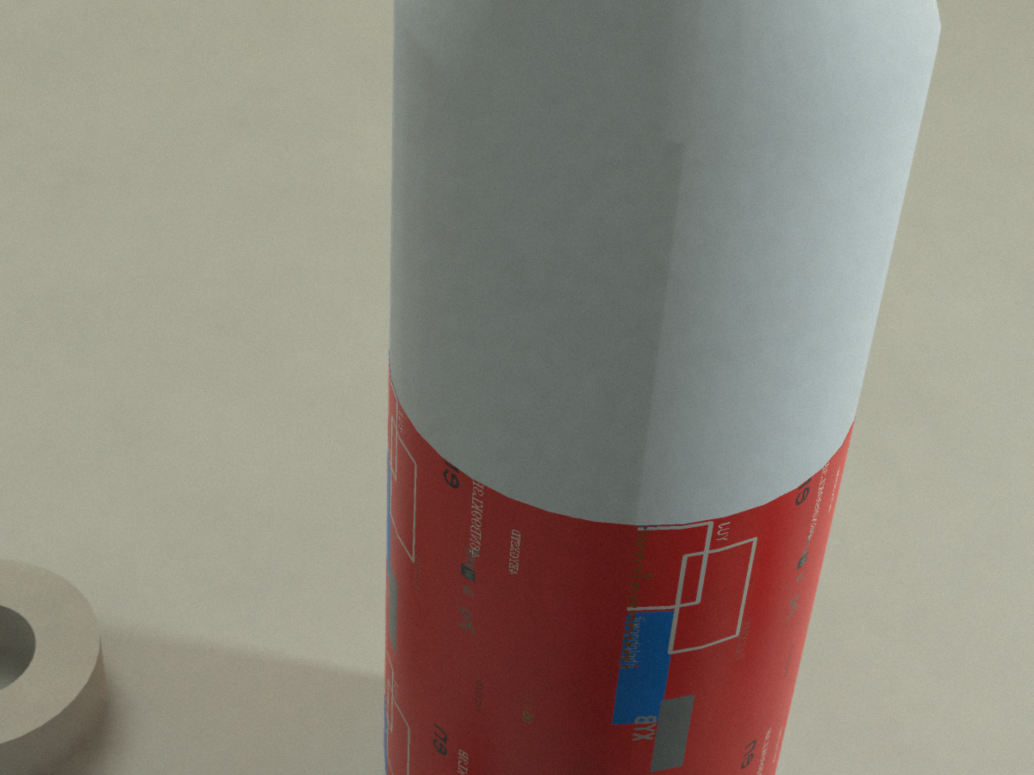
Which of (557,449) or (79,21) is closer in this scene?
(557,449)

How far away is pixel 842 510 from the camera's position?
1.825 feet

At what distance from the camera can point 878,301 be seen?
32.9cm

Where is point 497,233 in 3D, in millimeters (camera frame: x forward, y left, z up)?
(297, 3, 24)

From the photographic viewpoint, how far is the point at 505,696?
0.36 meters

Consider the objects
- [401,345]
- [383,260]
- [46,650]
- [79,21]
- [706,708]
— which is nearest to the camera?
[401,345]

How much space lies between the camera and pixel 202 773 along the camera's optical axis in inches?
18.60

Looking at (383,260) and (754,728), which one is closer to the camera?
(754,728)

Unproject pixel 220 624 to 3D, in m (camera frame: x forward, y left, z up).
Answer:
(0.510, 0.079, -0.063)

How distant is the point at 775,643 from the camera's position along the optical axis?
0.37m

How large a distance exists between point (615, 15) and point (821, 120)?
1.35 inches

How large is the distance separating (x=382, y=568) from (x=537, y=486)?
0.21m

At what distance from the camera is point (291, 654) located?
503 mm

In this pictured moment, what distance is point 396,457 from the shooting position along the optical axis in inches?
14.05

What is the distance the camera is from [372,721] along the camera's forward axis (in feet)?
1.60

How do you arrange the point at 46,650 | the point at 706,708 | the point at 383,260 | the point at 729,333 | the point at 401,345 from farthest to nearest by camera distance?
1. the point at 383,260
2. the point at 46,650
3. the point at 706,708
4. the point at 401,345
5. the point at 729,333

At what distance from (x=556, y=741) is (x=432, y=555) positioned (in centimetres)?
4.4

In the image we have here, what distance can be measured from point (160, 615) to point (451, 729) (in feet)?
0.51

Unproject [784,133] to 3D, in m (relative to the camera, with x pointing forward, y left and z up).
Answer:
(0.278, -0.039, 0.037)

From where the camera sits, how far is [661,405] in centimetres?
30.8

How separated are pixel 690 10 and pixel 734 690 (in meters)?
0.15

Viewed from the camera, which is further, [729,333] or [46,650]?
[46,650]

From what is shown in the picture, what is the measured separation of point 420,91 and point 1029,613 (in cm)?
30.0
